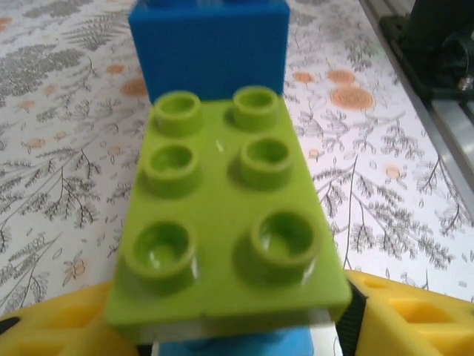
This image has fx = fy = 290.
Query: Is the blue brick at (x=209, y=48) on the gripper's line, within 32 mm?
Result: No.
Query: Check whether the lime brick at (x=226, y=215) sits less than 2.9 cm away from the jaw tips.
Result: No.
